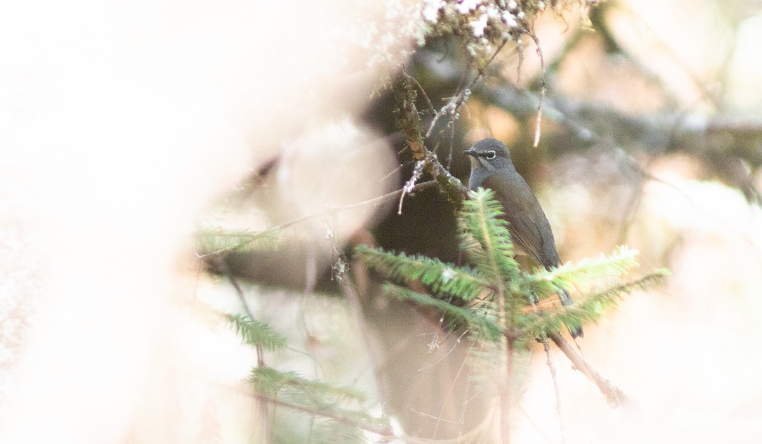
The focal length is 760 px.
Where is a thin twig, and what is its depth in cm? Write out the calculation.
Position in the image: (324, 212)
Edges: (195, 255), (435, 182)
Size in the image = sqrt((435 - 195)^2 + (255 - 182)^2) = 251 px
Actual size: about 20.6 cm
Distance = focal length * actual size / size in the image = 760 * 20.6 / 251 = 62.4 cm
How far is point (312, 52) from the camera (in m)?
0.588
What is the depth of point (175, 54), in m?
0.563
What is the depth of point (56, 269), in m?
0.507
